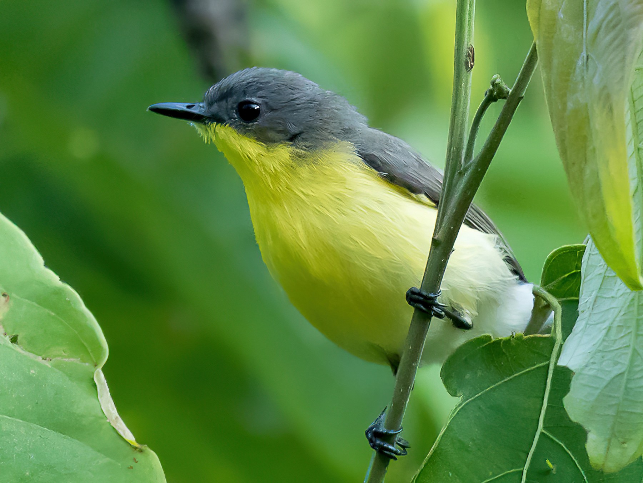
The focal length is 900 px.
Q1. From this vantage point, how far off is the bird? Give it in millimeters.
A1. 106 mm, roughly.

Q2. camera to the spot at pixel (286,371) distance pls
Give it in millimeters.
A2. It's roughly 146 mm from the lens.

Q3. Depth of the spot at pixel (115,77) from the viewer? Give it in millimeters.
A3. About 148 mm.

